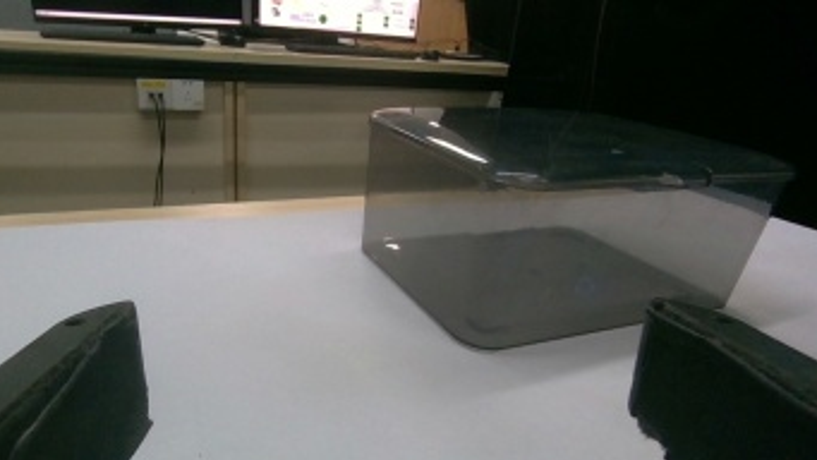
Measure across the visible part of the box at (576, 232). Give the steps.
Real span ≈ 25.6 cm
Edges: (364, 218), (753, 245)
Span in pixels = sqrt((753 - 364)^2 + (245 - 218)^2) = 390 px
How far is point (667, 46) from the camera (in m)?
1.240
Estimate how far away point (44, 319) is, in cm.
28.9
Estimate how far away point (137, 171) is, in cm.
141.8
